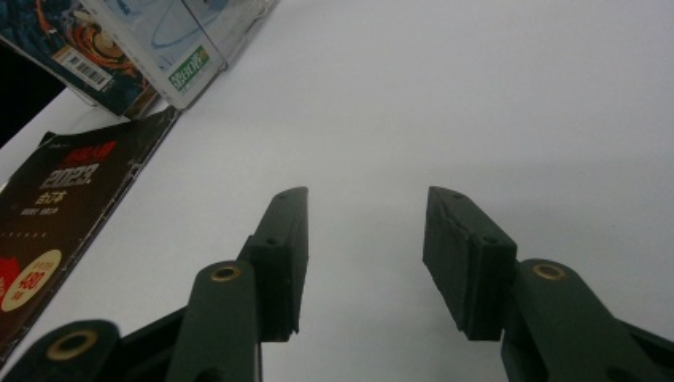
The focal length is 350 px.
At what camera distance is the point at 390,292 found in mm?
131

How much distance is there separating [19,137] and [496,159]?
60.0cm

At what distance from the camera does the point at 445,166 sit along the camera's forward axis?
15.6 centimetres

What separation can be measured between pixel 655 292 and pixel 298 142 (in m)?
0.172

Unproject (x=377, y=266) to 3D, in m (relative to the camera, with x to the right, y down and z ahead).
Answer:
(0.017, 0.030, 0.140)

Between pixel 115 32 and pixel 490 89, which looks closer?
pixel 490 89

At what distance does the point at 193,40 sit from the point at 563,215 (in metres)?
0.303

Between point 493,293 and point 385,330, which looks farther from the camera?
point 385,330

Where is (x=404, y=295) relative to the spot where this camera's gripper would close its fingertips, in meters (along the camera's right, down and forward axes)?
(0.016, 0.032, 0.016)

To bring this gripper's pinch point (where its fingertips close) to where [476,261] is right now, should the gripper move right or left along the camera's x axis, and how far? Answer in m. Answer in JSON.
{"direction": "right", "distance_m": 0.019}

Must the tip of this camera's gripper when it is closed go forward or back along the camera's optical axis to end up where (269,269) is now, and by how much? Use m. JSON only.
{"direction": "back", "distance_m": 0.039}

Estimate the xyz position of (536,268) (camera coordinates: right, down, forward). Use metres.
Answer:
(0.039, 0.015, 0.067)

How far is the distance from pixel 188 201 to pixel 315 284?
11.7 cm

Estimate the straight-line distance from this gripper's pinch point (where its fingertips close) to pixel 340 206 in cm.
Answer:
5.5

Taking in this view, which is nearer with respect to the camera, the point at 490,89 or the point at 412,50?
the point at 490,89

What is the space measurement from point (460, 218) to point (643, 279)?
70 mm

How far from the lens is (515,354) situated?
6.5 cm

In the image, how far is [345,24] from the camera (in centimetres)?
28.3

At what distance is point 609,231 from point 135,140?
12.94 inches

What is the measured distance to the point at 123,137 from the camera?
31.6 centimetres

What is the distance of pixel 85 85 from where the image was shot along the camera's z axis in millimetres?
315

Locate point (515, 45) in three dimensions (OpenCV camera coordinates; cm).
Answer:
(9.7, -7.9, 18.7)

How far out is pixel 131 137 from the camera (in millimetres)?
308

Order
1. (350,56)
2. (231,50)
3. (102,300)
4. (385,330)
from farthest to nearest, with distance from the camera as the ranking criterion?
1. (231,50)
2. (350,56)
3. (102,300)
4. (385,330)

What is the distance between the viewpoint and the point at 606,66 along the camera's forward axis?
155 millimetres

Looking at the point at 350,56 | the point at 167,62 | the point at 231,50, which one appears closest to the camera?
the point at 350,56

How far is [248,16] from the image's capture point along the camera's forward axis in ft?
1.143
